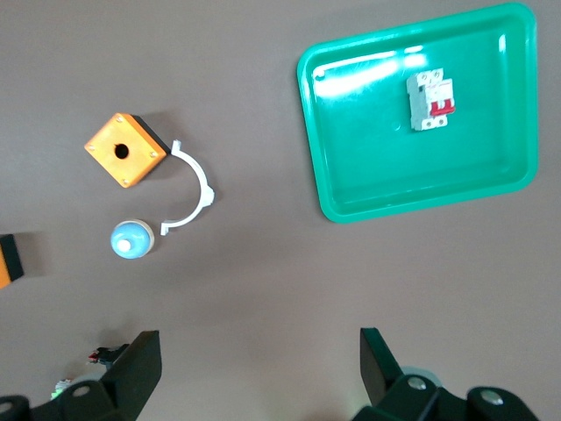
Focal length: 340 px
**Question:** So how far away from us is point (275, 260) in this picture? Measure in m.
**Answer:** Point (275, 260) sits about 0.571 m away.

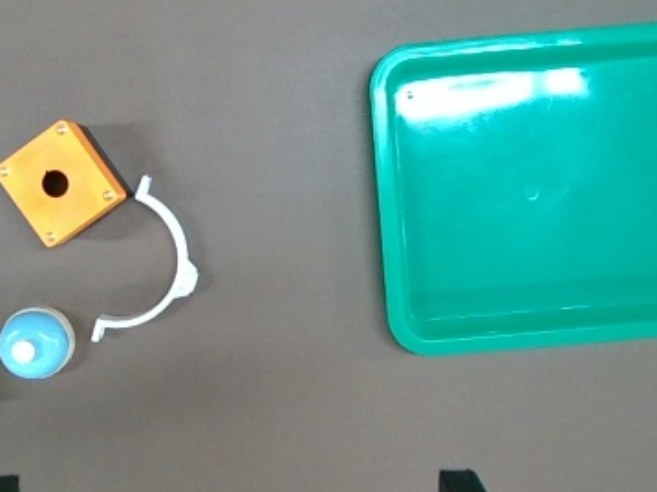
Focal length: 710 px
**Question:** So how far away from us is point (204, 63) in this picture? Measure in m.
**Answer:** Point (204, 63) sits about 0.606 m away.

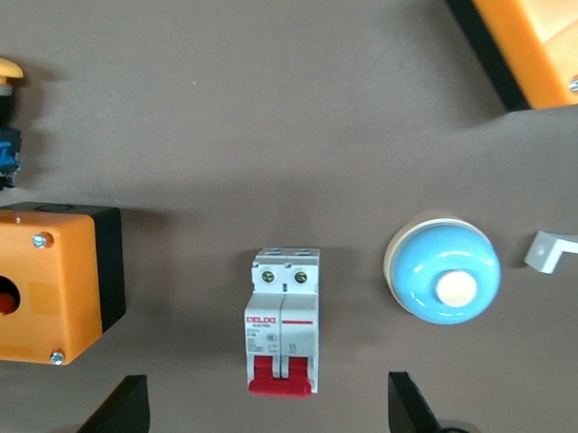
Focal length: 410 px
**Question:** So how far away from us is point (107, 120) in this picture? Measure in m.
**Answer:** Point (107, 120) sits about 0.255 m away.

